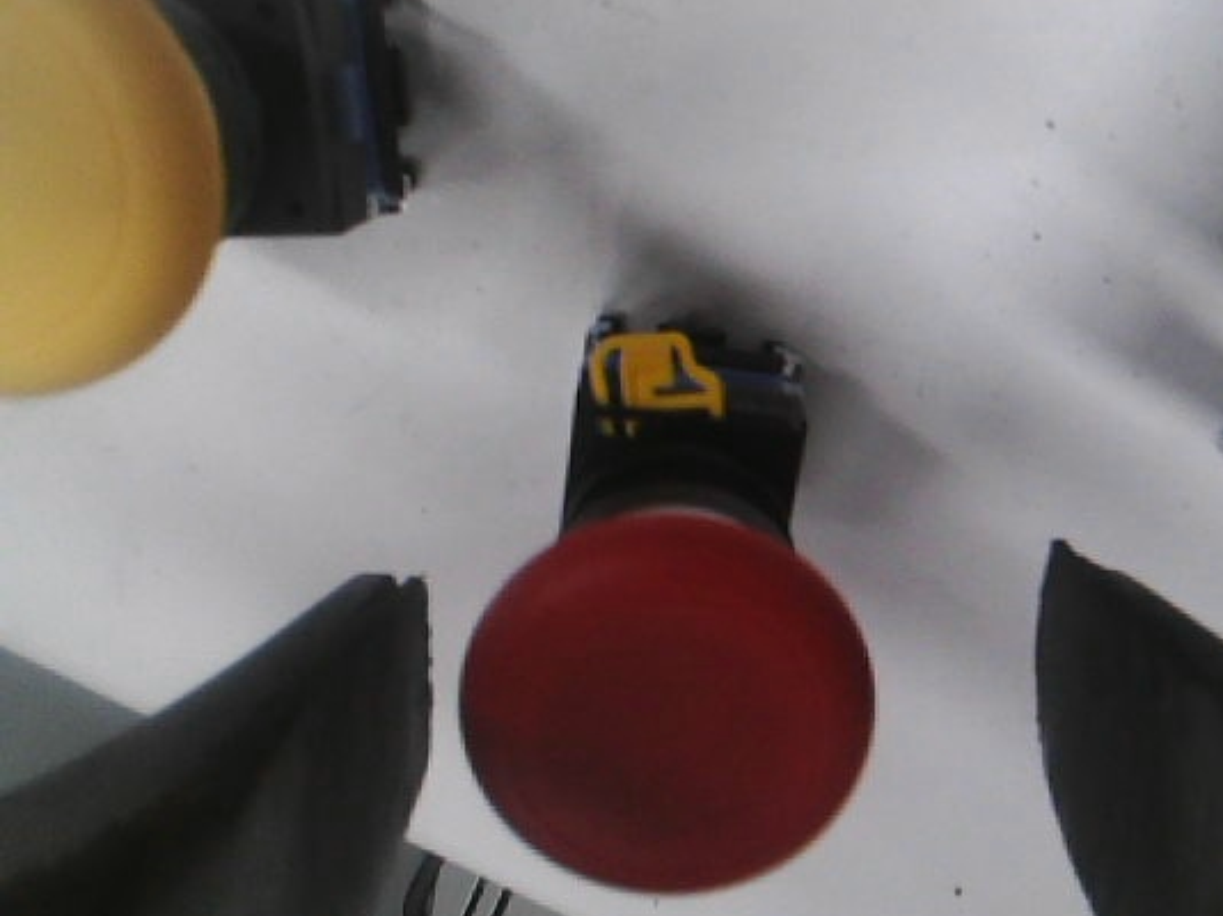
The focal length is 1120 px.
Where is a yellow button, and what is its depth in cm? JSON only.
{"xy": [108, 133], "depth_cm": 8.5}
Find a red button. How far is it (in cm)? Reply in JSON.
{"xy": [669, 711], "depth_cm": 10.0}
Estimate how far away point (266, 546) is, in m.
0.177
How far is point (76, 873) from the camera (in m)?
0.061
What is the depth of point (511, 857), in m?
0.197
